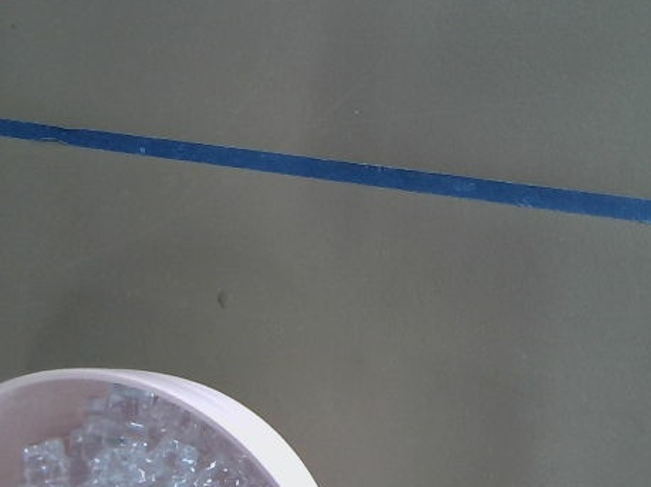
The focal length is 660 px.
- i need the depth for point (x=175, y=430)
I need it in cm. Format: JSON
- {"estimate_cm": 29.8}
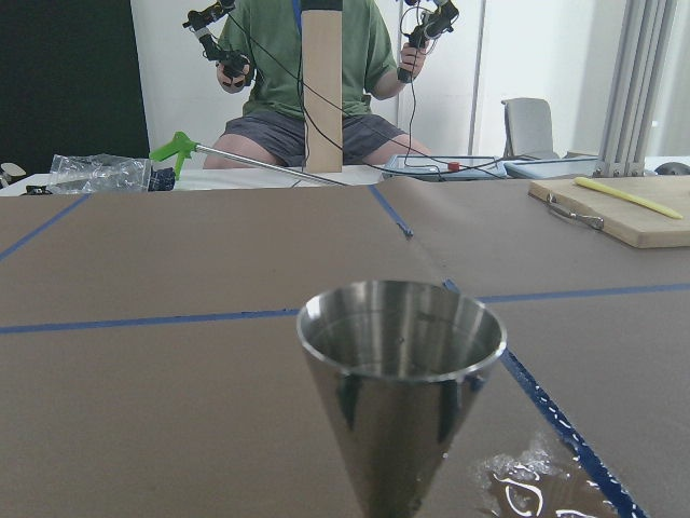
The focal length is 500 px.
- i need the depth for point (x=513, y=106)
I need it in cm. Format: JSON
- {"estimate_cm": 214.0}
